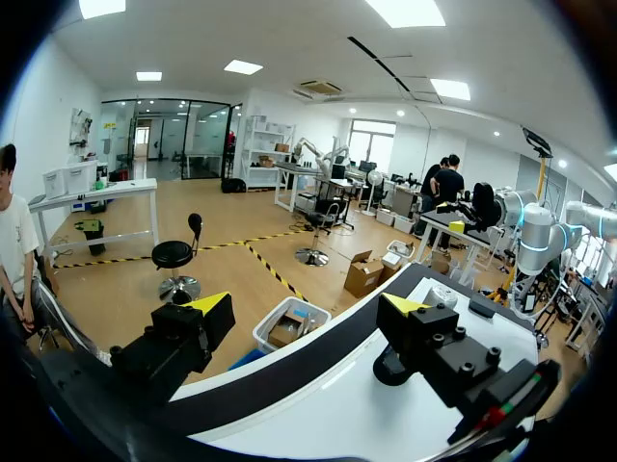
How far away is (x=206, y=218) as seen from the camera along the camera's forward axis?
9.219 feet

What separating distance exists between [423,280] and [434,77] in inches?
116.59

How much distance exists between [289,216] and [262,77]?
3182 millimetres

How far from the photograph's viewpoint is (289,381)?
26.5 centimetres

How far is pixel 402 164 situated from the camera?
509.7 centimetres

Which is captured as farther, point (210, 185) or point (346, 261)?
point (210, 185)

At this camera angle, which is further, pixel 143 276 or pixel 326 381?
pixel 143 276

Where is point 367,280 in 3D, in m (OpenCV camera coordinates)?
(0.503, 0.473, 1.624)

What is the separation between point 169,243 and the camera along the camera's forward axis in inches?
48.51

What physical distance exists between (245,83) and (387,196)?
4.628 meters

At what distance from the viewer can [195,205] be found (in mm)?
3216

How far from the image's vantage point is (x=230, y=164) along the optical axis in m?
5.702

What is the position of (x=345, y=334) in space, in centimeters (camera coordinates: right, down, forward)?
(8.1, 23.8, 39.0)

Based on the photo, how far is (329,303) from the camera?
1574mm

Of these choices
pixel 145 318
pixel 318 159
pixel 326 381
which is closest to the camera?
pixel 326 381

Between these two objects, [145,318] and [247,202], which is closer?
[145,318]

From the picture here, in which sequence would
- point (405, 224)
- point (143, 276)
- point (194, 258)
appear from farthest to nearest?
point (405, 224) > point (194, 258) > point (143, 276)

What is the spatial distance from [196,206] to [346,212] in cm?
269.4

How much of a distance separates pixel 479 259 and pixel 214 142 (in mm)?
7547

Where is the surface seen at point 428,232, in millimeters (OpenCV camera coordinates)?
(1068, 70, 1584)

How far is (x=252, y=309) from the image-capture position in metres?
1.372

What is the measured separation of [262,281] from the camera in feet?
5.612

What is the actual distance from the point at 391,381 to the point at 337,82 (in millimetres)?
4363
